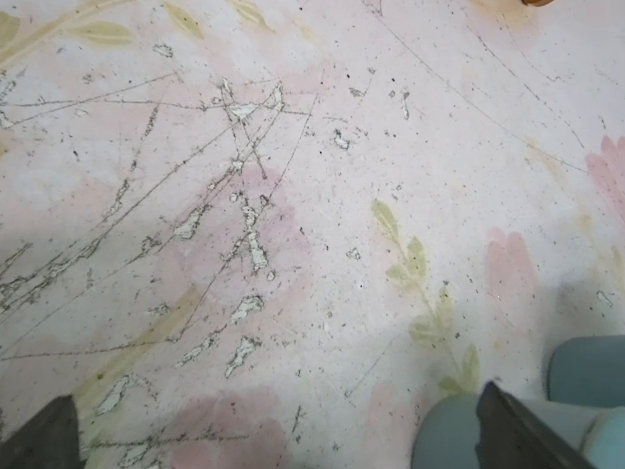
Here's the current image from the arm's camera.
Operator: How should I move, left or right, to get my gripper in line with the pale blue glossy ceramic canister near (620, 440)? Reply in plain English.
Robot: Right for the pale blue glossy ceramic canister near (620, 440).
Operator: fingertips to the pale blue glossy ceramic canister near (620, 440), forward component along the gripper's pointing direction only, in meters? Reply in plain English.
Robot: The pale blue glossy ceramic canister near (620, 440): 0.035 meters.
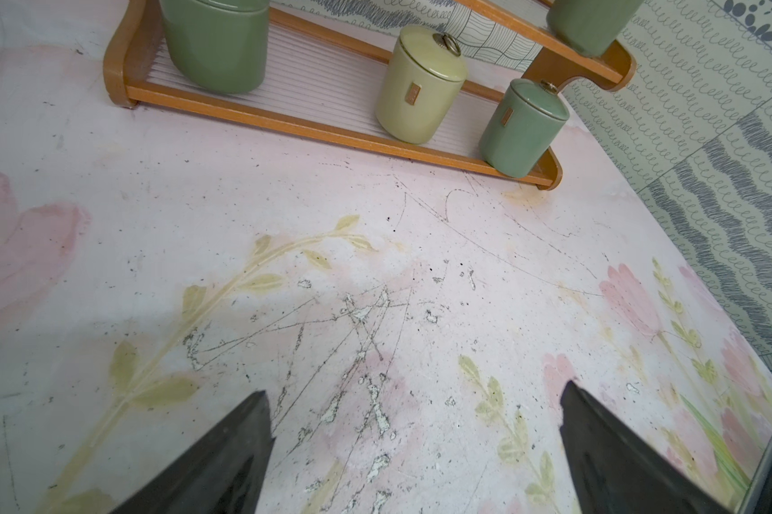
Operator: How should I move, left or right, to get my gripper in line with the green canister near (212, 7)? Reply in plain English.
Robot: Left for the green canister near (212, 7).
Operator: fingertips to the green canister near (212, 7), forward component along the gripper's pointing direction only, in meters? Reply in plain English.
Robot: The green canister near (212, 7): 0.201 meters.
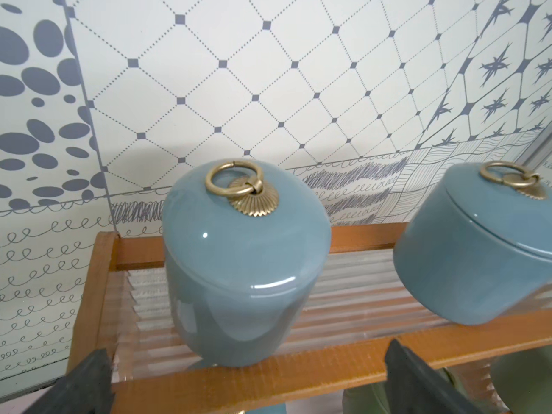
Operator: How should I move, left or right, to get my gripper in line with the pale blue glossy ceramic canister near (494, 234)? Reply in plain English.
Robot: Right for the pale blue glossy ceramic canister near (494, 234).
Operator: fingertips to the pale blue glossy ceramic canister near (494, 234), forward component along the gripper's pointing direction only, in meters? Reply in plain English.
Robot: The pale blue glossy ceramic canister near (494, 234): 0.064 meters.
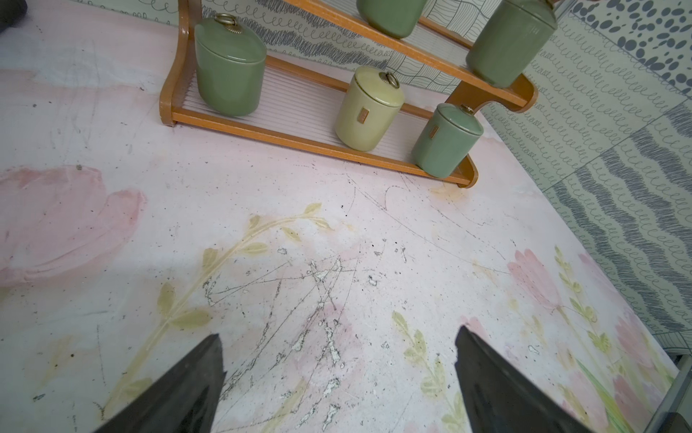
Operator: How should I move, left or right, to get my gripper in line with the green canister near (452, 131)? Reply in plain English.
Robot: Right for the green canister near (452, 131).
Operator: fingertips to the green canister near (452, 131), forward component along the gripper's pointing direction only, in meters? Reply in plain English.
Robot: The green canister near (452, 131): 0.304 meters.
